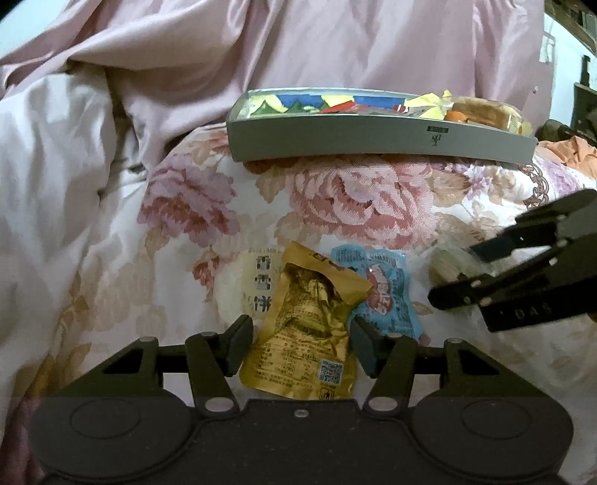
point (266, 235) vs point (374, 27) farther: point (374, 27)
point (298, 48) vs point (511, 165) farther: point (298, 48)
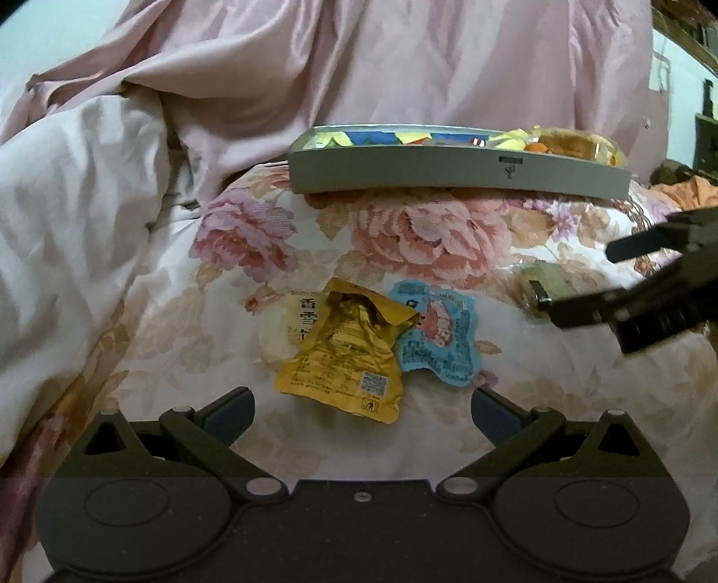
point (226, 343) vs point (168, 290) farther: point (168, 290)
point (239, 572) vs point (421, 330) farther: point (421, 330)
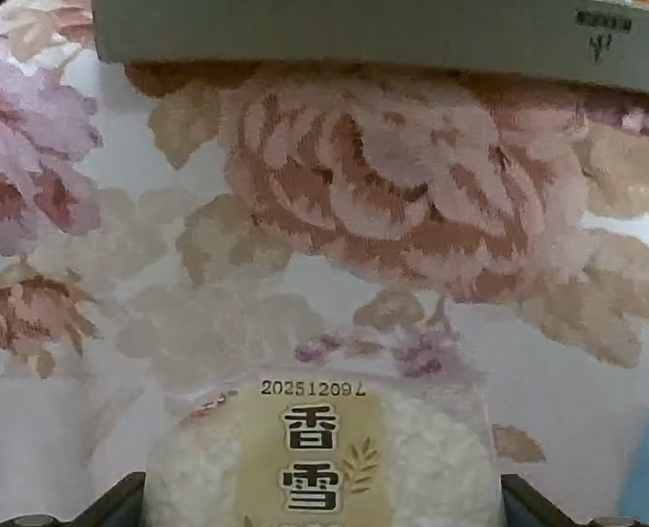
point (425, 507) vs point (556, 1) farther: point (556, 1)
